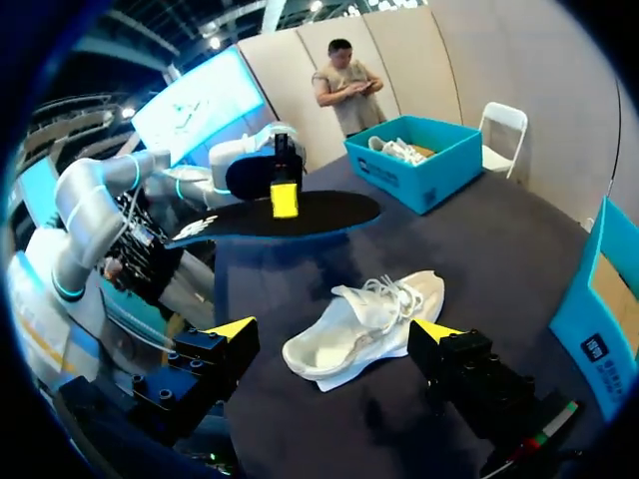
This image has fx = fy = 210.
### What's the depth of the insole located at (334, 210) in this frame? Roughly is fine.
It's 22 cm away.

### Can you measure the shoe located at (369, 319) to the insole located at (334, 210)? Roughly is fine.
It comes to 13 cm.

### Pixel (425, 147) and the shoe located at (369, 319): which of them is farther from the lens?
Pixel (425, 147) is farther.

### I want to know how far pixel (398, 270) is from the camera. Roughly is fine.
Somewhere near 43 cm.

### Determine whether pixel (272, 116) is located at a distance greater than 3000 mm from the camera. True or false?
false

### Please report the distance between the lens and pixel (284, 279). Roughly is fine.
The depth is 53 cm.

